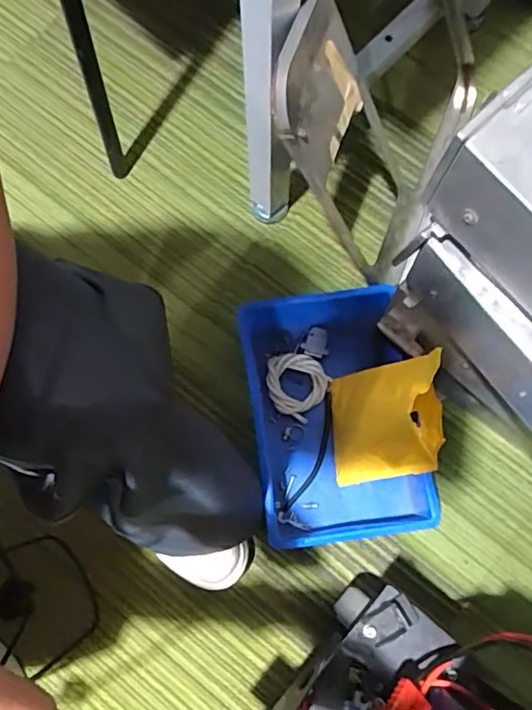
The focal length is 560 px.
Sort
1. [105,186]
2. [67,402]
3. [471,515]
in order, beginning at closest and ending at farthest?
[67,402]
[471,515]
[105,186]

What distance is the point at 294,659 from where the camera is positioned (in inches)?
25.77

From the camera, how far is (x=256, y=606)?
0.68 meters

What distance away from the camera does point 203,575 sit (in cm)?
64.4

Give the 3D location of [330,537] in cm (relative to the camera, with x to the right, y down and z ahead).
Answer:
(7.4, 21.0, 61.7)

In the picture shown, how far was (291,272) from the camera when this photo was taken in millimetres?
827

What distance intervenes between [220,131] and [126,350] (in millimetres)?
701

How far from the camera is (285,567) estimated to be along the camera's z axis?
0.69 metres

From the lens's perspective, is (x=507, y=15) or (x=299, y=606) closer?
(x=299, y=606)

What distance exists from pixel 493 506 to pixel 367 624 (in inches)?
11.70

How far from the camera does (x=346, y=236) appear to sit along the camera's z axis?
0.66 meters

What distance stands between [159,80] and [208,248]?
318 mm

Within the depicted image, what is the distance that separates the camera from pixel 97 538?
27.67 inches

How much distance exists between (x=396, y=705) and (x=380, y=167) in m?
0.73

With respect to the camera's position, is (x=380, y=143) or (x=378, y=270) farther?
(x=380, y=143)

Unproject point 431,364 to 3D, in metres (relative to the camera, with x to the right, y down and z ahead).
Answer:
(0.179, 0.013, 0.604)

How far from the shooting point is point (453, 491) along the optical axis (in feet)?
2.37

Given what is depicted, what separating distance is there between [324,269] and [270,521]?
379mm

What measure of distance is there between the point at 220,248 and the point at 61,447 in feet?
1.89

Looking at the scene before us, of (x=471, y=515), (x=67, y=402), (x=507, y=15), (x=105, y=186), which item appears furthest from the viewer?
(x=507, y=15)

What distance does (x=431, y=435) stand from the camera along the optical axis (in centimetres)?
63.1

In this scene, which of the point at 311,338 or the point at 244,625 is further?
the point at 311,338

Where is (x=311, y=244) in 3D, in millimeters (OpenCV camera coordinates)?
(69, -156, 846)
